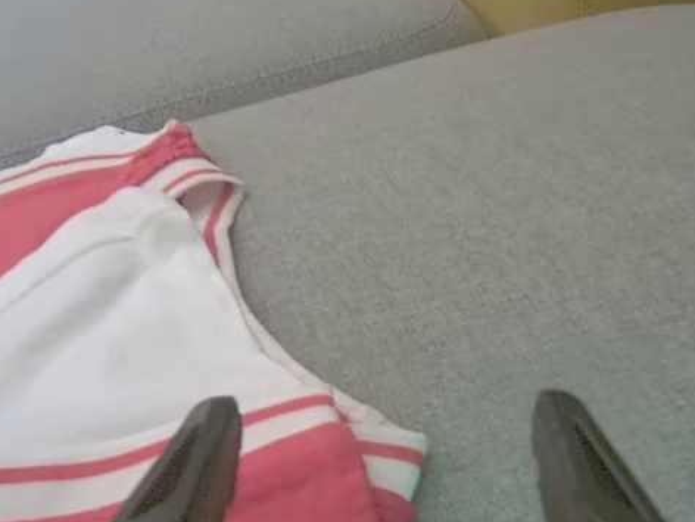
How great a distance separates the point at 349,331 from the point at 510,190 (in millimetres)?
80

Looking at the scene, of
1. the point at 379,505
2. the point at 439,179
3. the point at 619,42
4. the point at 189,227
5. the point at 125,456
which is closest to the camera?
the point at 379,505

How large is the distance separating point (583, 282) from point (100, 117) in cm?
42.0

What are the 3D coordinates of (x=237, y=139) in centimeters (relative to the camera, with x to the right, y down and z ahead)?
(-4.7, -5.2, 32.6)

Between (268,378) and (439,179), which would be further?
(439,179)

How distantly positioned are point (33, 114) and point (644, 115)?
0.425 m

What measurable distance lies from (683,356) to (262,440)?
0.326ft

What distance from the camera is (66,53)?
1.918ft

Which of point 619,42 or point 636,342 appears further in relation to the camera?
point 619,42

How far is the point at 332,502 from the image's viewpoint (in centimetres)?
13.2

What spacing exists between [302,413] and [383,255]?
0.262ft

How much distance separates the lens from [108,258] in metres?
0.219

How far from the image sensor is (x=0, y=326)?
0.677 ft

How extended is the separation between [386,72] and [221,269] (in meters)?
0.195

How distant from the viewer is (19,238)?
0.842 feet

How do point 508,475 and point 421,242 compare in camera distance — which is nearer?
point 508,475

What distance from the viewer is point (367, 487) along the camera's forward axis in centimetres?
13.3

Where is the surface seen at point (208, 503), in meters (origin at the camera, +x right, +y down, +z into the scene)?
(-0.017, 0.030, 0.088)

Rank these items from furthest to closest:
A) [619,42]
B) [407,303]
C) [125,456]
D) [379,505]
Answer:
[619,42] → [407,303] → [125,456] → [379,505]

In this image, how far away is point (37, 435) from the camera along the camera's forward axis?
16.7 cm

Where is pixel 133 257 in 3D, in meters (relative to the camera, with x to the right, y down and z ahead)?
(-0.063, -0.001, 0.220)

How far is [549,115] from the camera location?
0.282m

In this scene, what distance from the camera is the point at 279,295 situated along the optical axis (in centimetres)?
21.1
